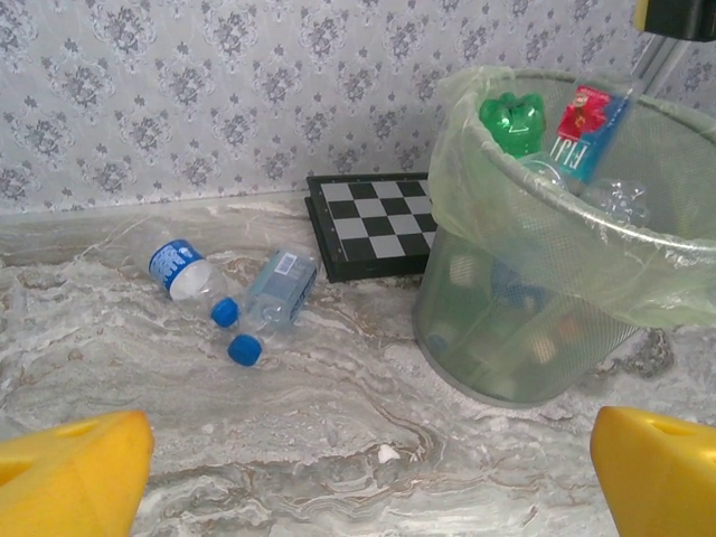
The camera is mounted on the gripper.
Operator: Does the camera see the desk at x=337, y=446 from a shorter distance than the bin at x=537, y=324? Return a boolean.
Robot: False
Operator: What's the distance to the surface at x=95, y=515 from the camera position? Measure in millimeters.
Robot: 76
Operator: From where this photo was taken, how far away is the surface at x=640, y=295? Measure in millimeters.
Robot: 311
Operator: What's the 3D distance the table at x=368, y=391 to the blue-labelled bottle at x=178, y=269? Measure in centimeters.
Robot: 25.2
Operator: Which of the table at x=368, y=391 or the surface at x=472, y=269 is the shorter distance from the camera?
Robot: surface at x=472, y=269
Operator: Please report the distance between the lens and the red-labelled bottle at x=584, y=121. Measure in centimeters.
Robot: 42.7
